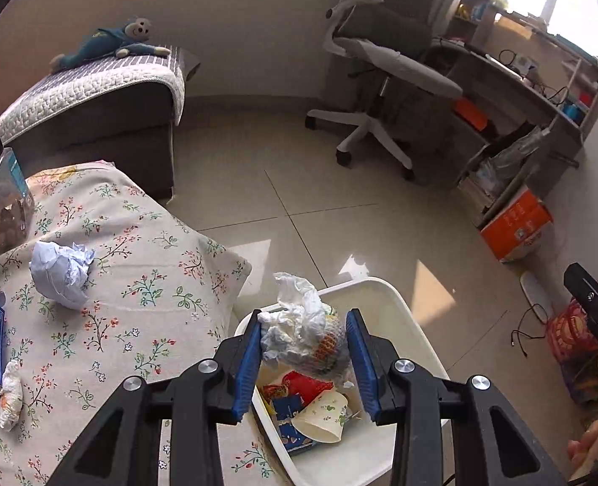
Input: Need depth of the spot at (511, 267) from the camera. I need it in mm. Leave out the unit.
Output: 906
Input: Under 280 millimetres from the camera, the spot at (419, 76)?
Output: No
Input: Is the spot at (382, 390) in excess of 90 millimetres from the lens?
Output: No
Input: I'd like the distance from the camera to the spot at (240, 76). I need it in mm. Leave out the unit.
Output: 1021
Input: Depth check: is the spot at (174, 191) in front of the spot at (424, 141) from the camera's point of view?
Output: Yes
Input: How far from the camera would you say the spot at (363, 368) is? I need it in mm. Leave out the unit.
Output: 80
